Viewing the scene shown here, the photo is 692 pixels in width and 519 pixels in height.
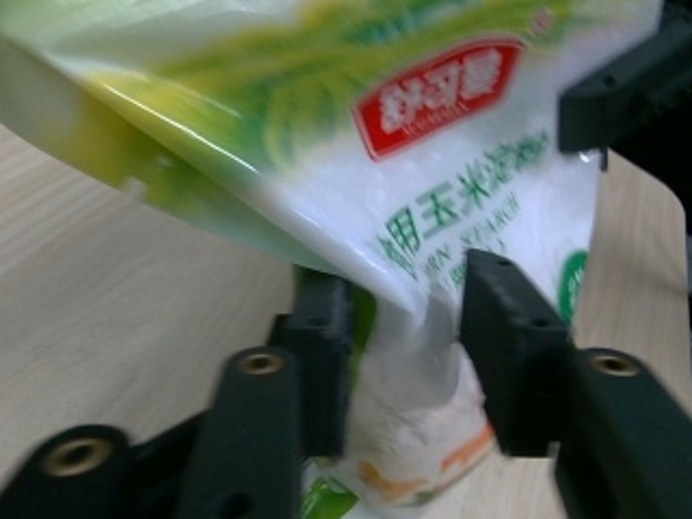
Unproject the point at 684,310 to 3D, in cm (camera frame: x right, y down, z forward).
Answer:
(21.0, 3.2, 28.0)

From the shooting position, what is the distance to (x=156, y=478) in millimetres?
62

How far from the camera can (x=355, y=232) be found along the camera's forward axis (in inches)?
3.49

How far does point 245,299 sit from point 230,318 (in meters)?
0.011

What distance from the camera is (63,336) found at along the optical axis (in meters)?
0.164

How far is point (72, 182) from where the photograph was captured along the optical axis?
19.9 cm

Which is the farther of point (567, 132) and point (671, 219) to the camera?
point (671, 219)

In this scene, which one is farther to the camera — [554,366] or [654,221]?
[654,221]

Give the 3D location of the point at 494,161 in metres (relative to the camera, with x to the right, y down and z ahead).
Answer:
(0.039, -0.026, 0.121)

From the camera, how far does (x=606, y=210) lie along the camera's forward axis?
0.314 m

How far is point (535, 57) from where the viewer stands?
112 mm

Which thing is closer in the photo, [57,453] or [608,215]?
[57,453]

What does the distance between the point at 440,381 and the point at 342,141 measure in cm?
5.6

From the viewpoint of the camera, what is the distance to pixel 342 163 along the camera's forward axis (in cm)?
8.7

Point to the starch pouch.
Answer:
(416, 163)

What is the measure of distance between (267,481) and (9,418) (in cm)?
13.7

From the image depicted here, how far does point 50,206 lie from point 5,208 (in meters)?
0.015

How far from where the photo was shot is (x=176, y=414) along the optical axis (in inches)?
6.32
